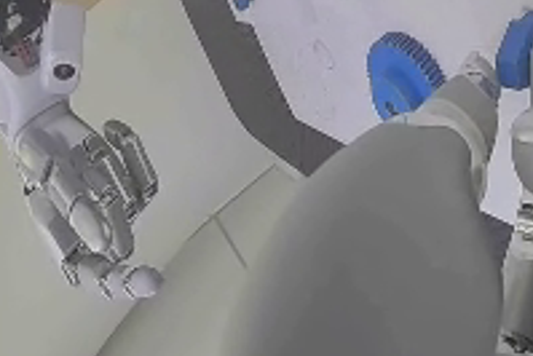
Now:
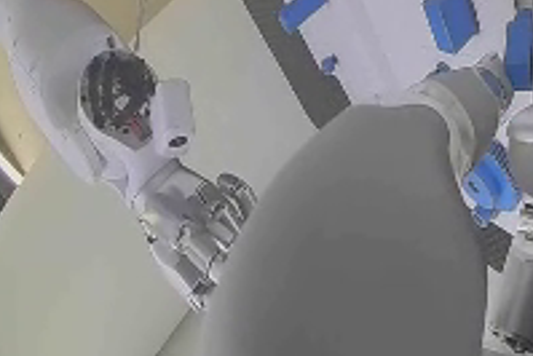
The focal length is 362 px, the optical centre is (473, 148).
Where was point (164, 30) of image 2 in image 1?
[97, 26]
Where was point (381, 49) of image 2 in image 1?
out of view
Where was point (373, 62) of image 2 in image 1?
out of view
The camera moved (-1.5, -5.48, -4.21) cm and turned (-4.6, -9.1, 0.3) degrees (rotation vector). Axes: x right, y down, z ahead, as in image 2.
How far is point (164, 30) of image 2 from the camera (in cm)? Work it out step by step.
Match in image 1: (97, 26)
Lens distortion: too large to triangulate
Estimated depth ≈ 105.3 cm
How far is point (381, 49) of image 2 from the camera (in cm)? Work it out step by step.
Match in image 1: out of view, so can't triangulate
Estimated depth ≈ 25.8 cm
